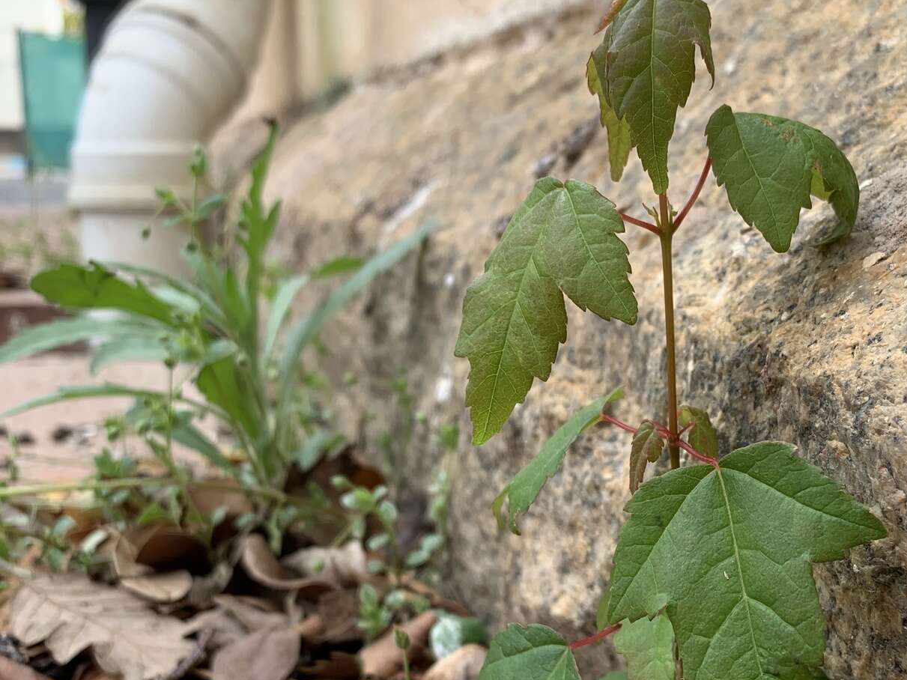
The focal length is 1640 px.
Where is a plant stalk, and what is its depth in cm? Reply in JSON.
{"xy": [674, 384], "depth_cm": 37.8}
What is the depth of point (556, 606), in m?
0.47
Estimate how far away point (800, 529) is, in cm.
33.1
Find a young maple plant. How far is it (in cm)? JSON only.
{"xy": [678, 531], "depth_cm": 34.0}
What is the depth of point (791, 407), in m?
0.37
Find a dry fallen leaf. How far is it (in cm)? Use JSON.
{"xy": [97, 626], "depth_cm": 53.7}
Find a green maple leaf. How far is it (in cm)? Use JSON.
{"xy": [740, 583], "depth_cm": 33.1}
